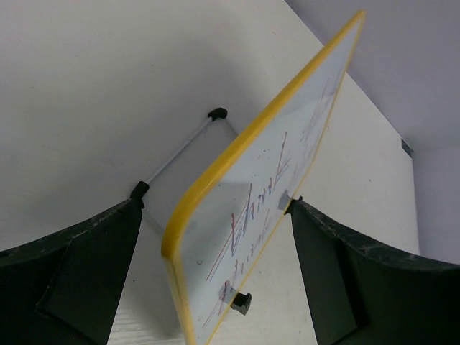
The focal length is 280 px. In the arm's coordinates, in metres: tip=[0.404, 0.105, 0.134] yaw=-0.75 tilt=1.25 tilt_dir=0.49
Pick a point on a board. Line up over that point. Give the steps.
Board: at (223, 223)
Where the gripper would land: (214, 206)
Offset right in the picture ~ 0.000 m
Offset up in the picture ~ -0.009 m
Picture right, in the arm's axes = (cos(yaw), sin(yaw)) = (cos(-0.75), sin(-0.75)) = (0.732, -0.682)
Picture up, in the arm's axes = (-sin(yaw), cos(yaw)) = (0.682, 0.732)
Move = offset right * picture right + offset up * picture up = 0.000 * (0.732, -0.682) + (-0.009) * (0.682, 0.732) = (-0.006, -0.007) m
New position = tip + move = (0.404, 0.105) + (-0.006, -0.007) = (0.398, 0.098) m
Distance to move = sqrt((-0.006)**2 + (-0.007)**2) = 0.009 m
Already lined up (within 0.02 m)? 0.009 < 0.02, so yes
